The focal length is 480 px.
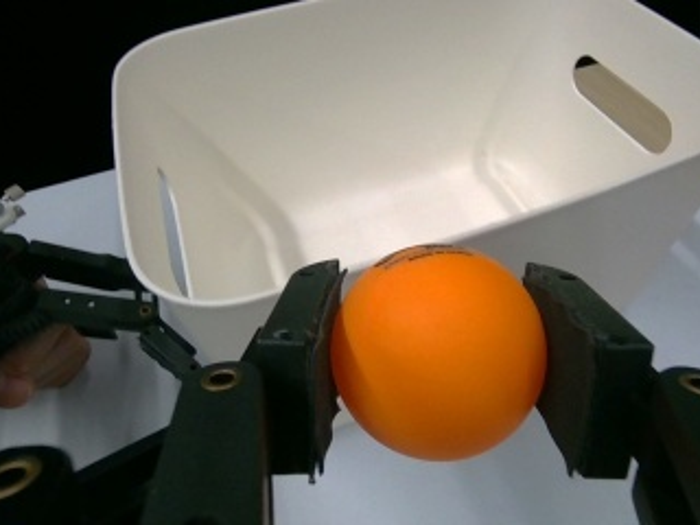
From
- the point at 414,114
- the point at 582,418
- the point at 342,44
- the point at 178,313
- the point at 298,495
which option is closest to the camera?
the point at 582,418

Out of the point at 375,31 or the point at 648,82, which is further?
the point at 375,31

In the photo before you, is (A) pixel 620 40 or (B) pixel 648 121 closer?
(A) pixel 620 40

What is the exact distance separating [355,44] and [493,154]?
14.6 centimetres

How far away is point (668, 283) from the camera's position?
0.301m

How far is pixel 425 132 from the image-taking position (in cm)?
34.9

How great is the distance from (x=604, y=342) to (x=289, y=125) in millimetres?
274

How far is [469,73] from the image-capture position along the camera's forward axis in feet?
1.066

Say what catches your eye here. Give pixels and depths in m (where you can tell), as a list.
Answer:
- bin (447, 143): 0.360 m
- orange ball (438, 348)

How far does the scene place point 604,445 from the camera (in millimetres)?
69

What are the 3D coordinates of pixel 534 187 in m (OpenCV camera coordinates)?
(0.139, -0.057, 0.348)

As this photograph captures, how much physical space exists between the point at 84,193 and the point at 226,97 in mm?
189

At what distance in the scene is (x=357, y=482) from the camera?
9.77 inches

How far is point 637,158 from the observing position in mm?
260

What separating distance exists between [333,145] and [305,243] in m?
0.073

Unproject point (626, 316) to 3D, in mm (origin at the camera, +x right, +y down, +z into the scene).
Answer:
(176, 34, 289)

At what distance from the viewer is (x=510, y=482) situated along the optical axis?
239 millimetres

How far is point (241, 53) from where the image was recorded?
0.879 ft
